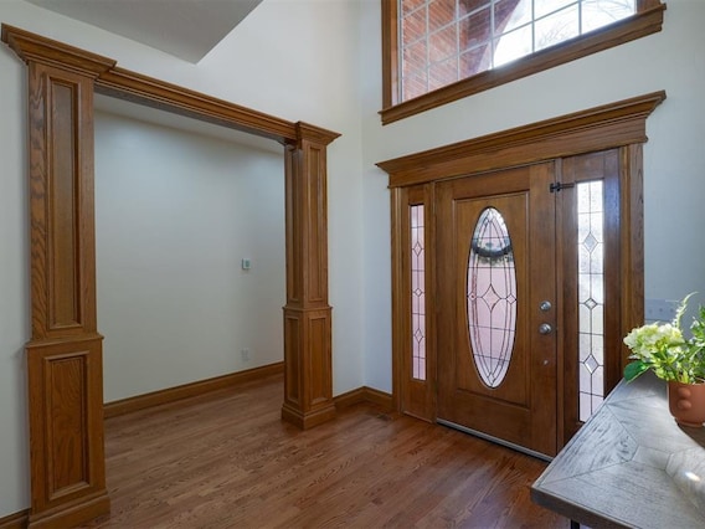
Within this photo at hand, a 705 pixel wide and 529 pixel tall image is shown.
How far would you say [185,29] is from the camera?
2.17 meters

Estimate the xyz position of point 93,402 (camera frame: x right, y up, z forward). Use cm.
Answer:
(-143, -76, 206)

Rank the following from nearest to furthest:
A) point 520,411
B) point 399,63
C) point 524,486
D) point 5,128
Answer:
point 5,128 → point 524,486 → point 520,411 → point 399,63

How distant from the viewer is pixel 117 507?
83.5 inches

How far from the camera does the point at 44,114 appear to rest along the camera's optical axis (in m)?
1.94

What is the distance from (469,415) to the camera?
292 cm

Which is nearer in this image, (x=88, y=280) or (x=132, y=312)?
(x=88, y=280)

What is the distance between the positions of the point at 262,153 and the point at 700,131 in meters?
4.04

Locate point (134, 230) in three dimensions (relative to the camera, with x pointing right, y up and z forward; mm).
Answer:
(-2101, 329, 3607)

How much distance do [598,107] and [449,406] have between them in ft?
7.78

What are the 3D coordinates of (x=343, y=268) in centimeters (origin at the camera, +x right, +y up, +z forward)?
(-9, -4, 350)

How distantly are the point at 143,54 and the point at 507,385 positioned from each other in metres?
3.31

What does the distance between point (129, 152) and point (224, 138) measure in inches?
39.0

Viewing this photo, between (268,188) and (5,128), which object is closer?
(5,128)

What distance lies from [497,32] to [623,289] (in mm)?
2109

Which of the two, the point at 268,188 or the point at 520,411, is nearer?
the point at 520,411

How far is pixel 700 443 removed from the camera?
45.4 inches

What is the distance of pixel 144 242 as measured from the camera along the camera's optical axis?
3673 mm

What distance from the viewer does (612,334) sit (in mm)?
2229

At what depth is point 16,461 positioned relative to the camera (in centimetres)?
191

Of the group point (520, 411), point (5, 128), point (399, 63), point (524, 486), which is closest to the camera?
point (5, 128)

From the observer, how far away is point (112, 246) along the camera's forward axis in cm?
348

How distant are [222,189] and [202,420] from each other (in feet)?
7.96
